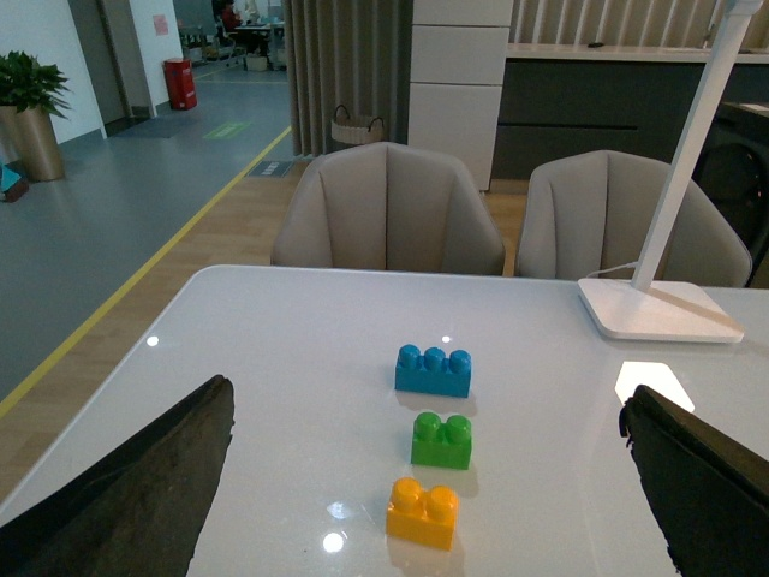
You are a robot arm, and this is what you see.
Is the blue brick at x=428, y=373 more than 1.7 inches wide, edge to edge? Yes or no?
yes
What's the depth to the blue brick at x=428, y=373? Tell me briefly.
Its depth is about 24 inches.
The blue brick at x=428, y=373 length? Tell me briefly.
Roughly 4 inches.
